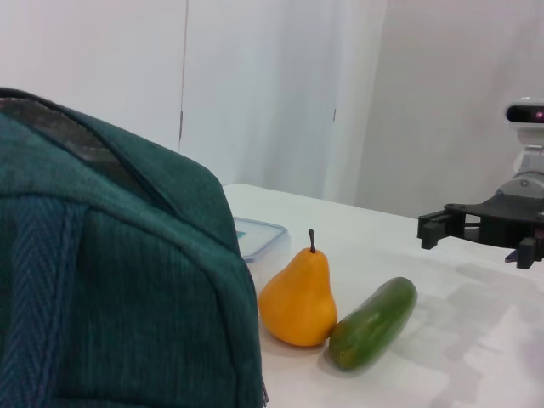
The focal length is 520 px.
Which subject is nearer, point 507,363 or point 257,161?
point 507,363

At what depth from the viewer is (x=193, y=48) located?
31.46 inches

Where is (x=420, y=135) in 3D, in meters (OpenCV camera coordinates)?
(0.453, -0.210, 1.535)

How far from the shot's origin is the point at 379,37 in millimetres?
1526

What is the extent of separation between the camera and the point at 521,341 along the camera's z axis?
18.82 inches

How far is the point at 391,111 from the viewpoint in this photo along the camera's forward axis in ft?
5.085

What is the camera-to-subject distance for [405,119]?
1.540 m

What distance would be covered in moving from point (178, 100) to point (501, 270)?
514 millimetres

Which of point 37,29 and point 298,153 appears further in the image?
point 298,153

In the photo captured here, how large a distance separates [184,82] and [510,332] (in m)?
0.563

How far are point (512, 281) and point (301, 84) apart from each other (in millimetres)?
685

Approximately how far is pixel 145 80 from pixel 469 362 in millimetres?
538

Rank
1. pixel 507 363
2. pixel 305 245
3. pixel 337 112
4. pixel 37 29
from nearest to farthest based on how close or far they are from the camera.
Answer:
pixel 507 363 → pixel 37 29 → pixel 305 245 → pixel 337 112

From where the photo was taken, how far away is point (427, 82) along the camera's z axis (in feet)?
4.922

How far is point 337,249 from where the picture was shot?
0.682 metres

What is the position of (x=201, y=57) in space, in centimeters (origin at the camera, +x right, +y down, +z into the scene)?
(-10.4, -23.6, 82.2)

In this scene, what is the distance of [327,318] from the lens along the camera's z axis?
0.417 metres
